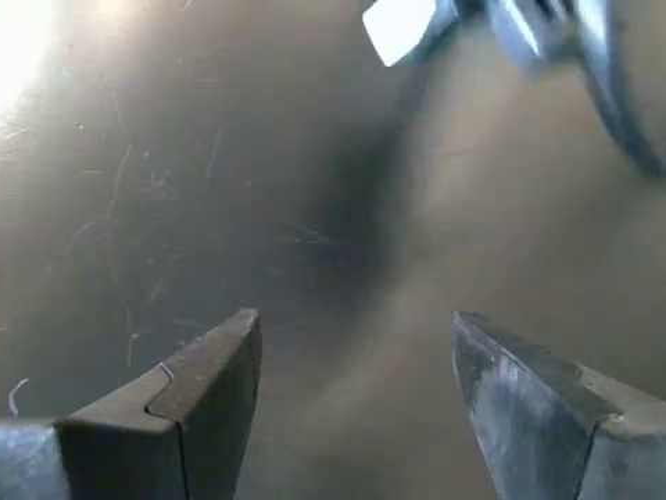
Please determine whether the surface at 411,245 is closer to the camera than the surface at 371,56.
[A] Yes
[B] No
A
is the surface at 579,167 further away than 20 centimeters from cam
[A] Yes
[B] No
A
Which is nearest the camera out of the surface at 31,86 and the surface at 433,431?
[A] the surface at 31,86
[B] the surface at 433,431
B
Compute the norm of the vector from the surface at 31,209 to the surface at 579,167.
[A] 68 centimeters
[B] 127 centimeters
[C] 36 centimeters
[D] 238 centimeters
C
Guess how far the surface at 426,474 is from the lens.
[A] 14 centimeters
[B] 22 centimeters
B
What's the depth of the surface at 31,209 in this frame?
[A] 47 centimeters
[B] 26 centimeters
B
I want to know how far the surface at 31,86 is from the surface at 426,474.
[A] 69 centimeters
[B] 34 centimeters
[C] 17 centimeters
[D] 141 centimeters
B
